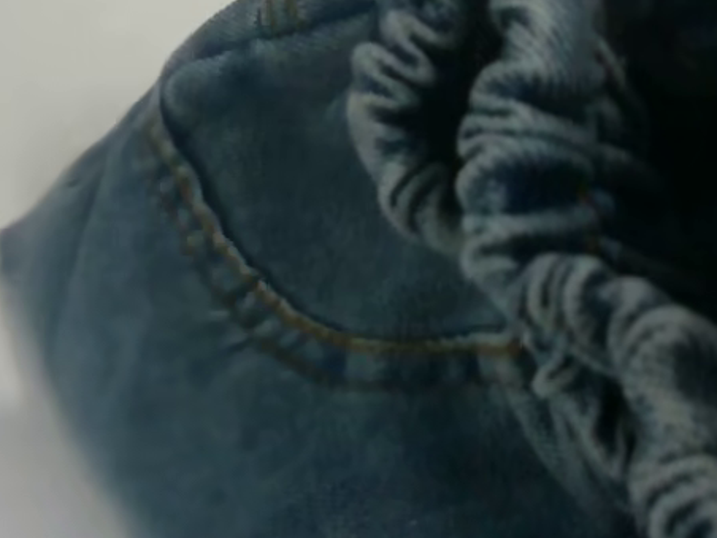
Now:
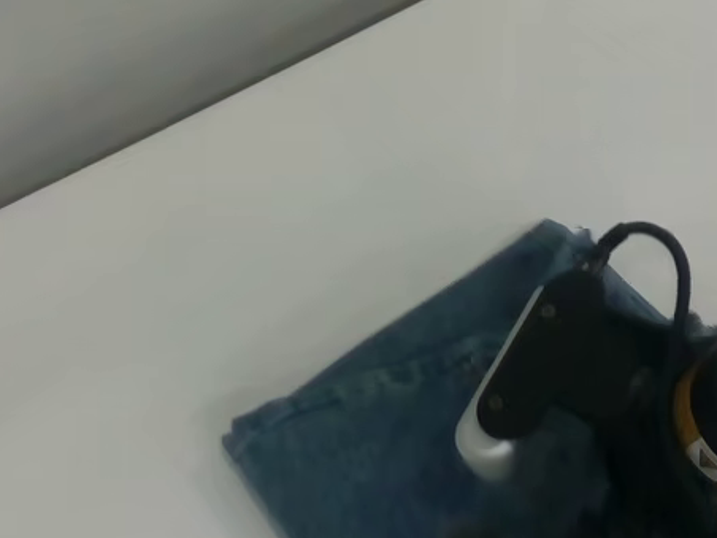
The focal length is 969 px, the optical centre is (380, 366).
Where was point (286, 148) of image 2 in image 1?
out of view
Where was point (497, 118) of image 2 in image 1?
out of view
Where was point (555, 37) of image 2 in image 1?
out of view
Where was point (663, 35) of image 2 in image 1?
out of view
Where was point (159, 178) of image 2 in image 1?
out of view
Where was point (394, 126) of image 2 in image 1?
out of view
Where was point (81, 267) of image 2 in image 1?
out of view
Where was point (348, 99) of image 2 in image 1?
out of view
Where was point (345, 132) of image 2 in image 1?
out of view
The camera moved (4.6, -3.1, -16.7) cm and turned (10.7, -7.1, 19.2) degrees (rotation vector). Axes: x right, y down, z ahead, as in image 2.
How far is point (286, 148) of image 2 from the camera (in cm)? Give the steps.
Same point in image 1: out of view, so can't triangulate
Depth ~ 67.7 cm
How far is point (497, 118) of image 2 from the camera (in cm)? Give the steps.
Same point in image 1: out of view, so can't triangulate
Depth ~ 69.4 cm
